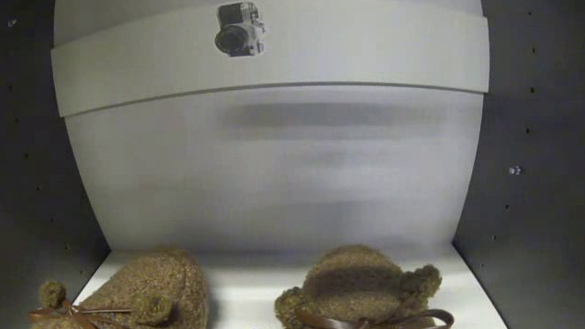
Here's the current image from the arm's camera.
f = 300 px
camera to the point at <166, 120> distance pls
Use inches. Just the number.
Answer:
8.1
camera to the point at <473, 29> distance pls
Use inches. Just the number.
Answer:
6.8
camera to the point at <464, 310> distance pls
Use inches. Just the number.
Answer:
6.7
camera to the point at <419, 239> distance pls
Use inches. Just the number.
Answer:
9.7
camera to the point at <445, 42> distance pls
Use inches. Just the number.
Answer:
7.1
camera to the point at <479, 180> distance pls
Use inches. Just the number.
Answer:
8.2
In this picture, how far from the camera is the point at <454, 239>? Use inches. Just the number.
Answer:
9.6
